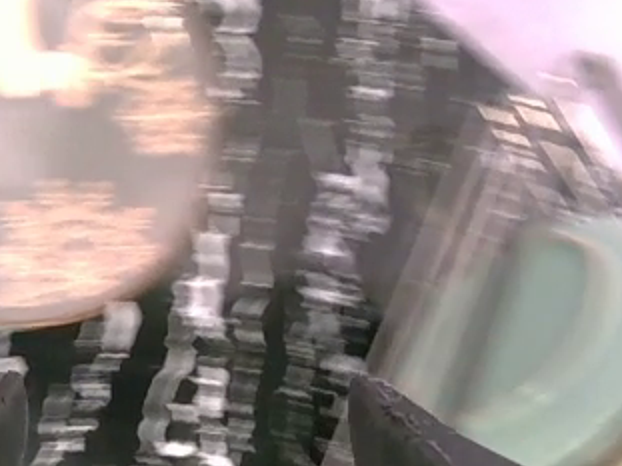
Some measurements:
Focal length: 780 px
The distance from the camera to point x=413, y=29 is 66.4cm.
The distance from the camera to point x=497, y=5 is 67.9cm.
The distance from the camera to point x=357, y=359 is 54.7cm.
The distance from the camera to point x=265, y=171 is 51.3cm.
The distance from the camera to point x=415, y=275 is 61.2cm.
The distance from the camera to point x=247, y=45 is 52.1cm.
